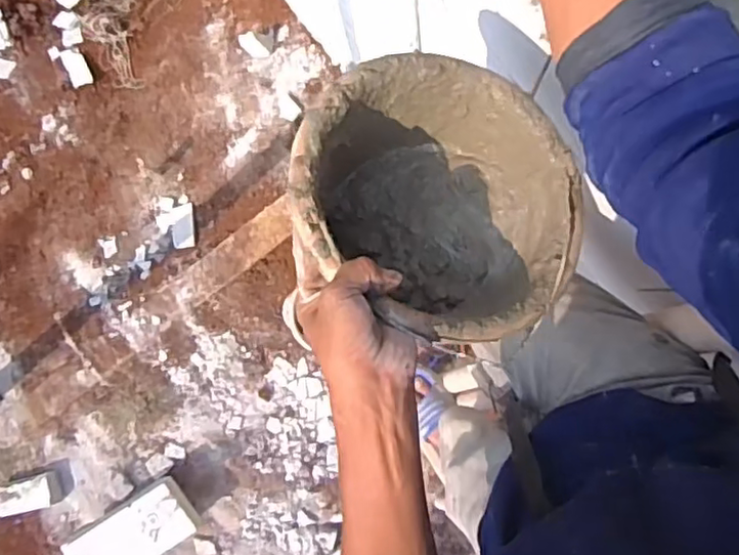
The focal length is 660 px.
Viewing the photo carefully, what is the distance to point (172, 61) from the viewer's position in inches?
95.60

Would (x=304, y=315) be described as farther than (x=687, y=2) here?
Yes

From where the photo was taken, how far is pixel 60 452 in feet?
7.445

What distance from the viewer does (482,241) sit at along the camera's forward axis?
2.053ft

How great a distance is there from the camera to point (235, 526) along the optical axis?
2324 mm

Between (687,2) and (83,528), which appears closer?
(687,2)

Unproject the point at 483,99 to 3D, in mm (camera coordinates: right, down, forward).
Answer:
(102, -159, 592)

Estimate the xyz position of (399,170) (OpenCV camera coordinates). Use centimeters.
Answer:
(3.0, -10.6, 65.6)

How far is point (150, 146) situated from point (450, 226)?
1.969m

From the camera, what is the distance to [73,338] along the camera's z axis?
7.363 ft

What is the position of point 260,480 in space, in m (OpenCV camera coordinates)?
(-0.383, 0.714, 2.322)

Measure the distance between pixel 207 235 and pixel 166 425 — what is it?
67.7 centimetres

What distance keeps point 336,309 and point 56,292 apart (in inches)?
85.05

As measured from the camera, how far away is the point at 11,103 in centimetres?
241.7

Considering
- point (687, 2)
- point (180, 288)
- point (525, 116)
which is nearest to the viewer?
point (687, 2)

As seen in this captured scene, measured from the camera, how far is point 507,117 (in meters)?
0.593

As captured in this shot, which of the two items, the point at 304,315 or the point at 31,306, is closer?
the point at 304,315

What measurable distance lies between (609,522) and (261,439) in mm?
2047

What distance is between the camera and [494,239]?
62.3 cm

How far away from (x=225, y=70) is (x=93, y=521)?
1.655 meters

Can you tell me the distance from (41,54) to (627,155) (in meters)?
2.608

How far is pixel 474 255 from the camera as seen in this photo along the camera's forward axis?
24.58 inches

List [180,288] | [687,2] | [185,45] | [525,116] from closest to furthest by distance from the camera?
[687,2], [525,116], [180,288], [185,45]
